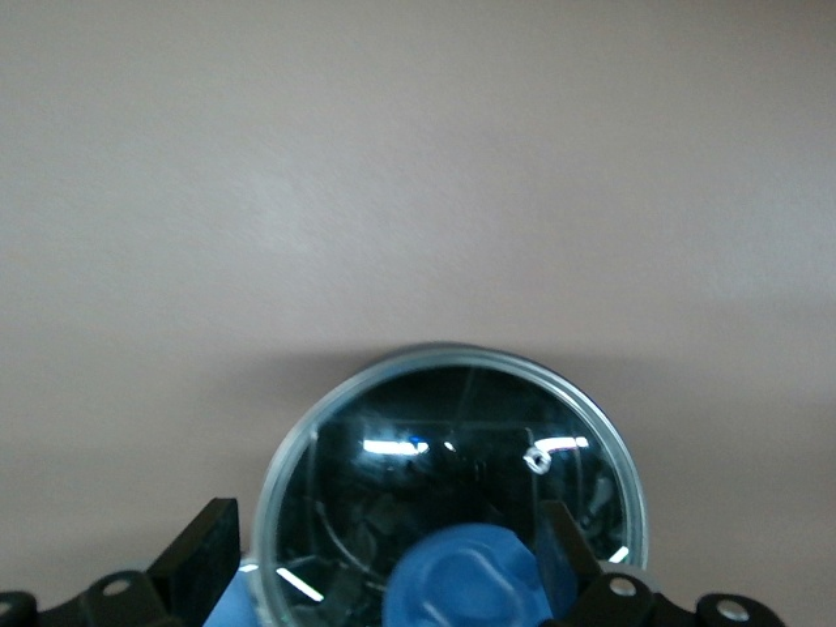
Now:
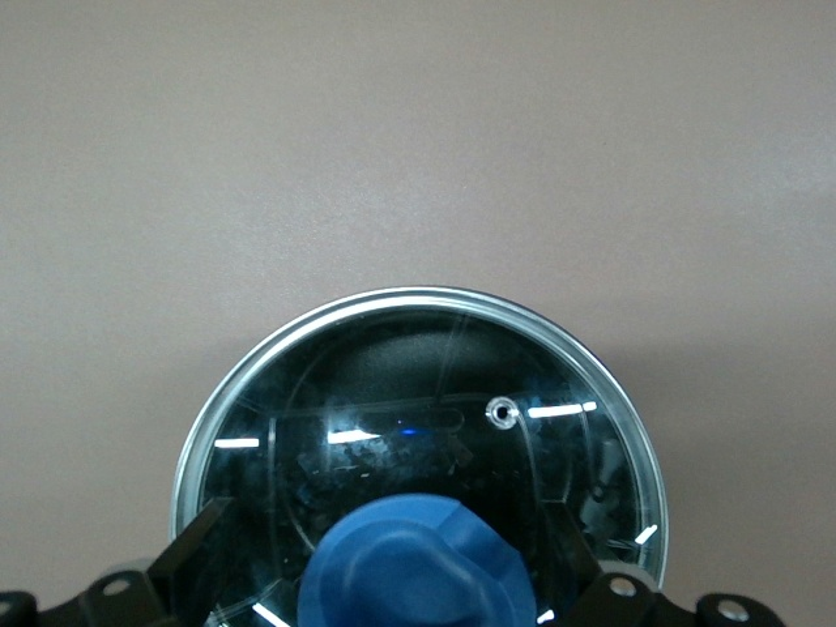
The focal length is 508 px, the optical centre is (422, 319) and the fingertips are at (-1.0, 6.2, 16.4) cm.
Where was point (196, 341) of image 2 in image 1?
[255, 349]
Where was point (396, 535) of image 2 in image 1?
[458, 552]
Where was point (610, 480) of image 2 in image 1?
[598, 512]
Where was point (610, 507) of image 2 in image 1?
[593, 533]
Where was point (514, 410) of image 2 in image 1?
[545, 458]
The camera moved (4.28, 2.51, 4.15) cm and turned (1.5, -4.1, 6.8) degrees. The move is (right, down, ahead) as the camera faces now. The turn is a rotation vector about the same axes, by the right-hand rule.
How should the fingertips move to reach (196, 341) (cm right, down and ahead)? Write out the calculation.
Same point in image 1: (255, 349)
Lens distortion: small
Without the rotation = (255, 349) rotated by (-1.5, 4.1, -6.8) degrees = (299, 379)
Parallax in x = 299 - 196 = 103 px
Pixels from centre = 299 - 422 = -123 px
Depth = (focal length * move right - pixels from centre * move ahead) / parallax = (508 * 4.28 - (-123) * 4.15) / 103 = (2174.24 - (-510.45)) / 103 = 2684.69 / 103 = 26.1 cm
Right of the camera = (x - centre x) * depth / focal length = (196 - 422) * 26.1 / 508 = -11.6 cm
Down from the camera = (y - centre y) * depth / focal length = (341 - 319) * 26.1 / 508 = 1.1 cm
From the fingertips = (right, down, depth) - fingertips = (-11.6, 1.1, 26.1) - (-1.0, 6.2, 16.4) = (-10.6, -5.1, 9.7) cm
Between the fingers? no
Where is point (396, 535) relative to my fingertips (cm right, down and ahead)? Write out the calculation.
Same point in image 1: (458, 552)
Lens distortion: small
Without the rotation = (458, 552) rotated by (-1.5, 4.1, -6.8) degrees = (524, 562)
Parallax in x = 524 - 396 = 128 px
Pixels from centre = 524 - 422 = 102 px
Depth = (focal length * move right - pixels from centre * move ahead) / parallax = (508 * 4.28 - 102 * 4.15) / 128 = (2174.24 - 423.3) / 128 = 1750.94 / 128 = 13.7 cm
Right of the camera = (x - centre x) * depth / focal length = (396 - 422) * 13.7 / 508 = -0.7 cm
Down from the camera = (y - centre y) * depth / focal length = (535 - 319) * 13.7 / 508 = 5.8 cm
From the fingertips = (right, down, depth) - fingertips = (-0.7, 5.8, 13.7) - (-1.0, 6.2, 16.4) = (0.3, -0.4, -2.7) cm
Between the fingers? maybe
